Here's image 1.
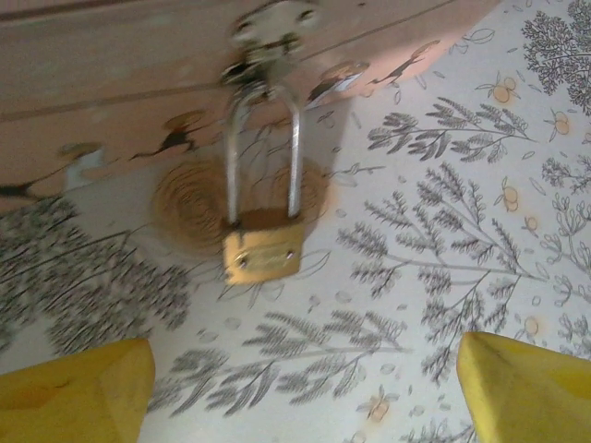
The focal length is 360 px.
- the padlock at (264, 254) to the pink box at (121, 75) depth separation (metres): 0.053
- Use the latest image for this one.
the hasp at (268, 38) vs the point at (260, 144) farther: point at (260, 144)
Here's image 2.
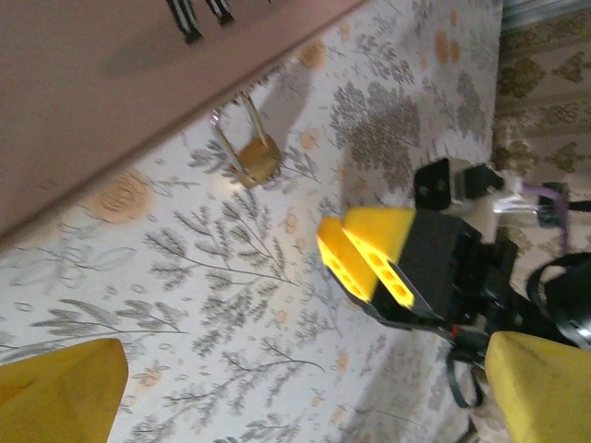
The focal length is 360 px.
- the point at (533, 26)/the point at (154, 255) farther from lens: point at (533, 26)
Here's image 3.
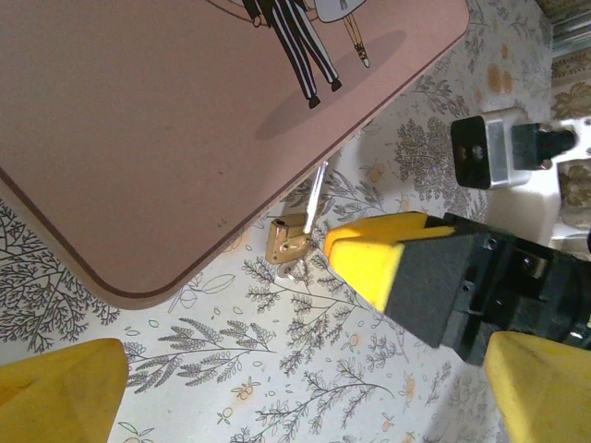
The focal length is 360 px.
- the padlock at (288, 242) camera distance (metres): 0.221
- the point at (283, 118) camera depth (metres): 0.124
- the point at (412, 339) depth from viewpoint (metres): 0.322
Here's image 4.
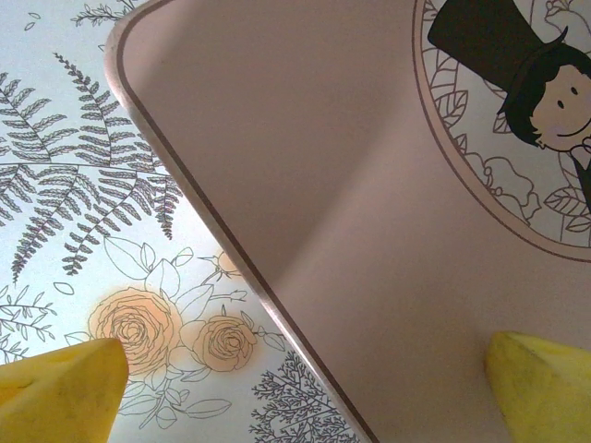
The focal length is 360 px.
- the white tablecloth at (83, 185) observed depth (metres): 0.161
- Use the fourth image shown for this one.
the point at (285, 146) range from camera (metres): 0.089
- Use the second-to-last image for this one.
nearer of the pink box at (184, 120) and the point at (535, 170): pink box at (184, 120)
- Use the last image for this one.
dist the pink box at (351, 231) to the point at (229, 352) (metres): 0.106
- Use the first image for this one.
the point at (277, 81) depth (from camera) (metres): 0.100
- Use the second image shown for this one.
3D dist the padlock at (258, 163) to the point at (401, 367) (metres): 0.300
